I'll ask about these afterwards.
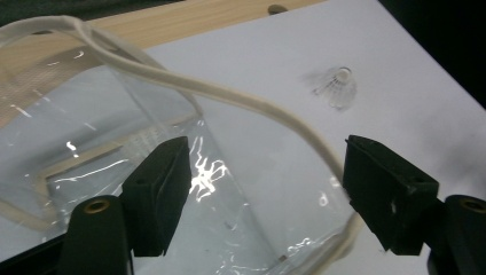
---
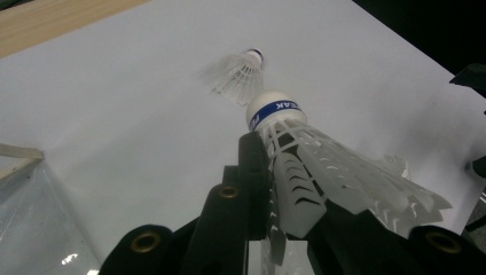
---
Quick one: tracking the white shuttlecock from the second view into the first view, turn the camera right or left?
Right
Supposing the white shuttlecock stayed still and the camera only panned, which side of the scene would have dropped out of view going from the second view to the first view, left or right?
Right
